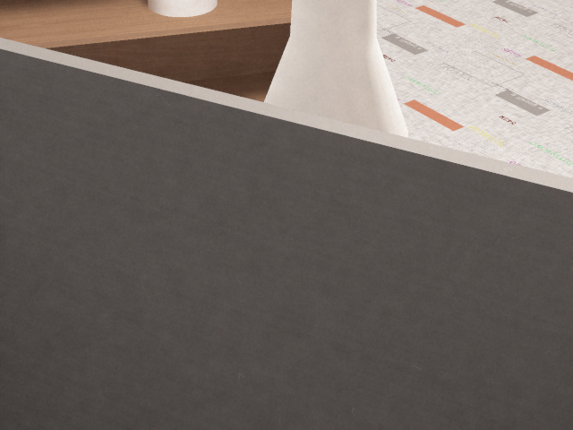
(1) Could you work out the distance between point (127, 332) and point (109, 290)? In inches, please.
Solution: roughly 0.6 in
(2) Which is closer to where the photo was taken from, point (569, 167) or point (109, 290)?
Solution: point (109, 290)
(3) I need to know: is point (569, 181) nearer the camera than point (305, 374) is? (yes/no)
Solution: yes
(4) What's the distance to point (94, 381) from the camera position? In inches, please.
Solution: roughly 13.9 in
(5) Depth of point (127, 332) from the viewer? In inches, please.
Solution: roughly 13.1 in
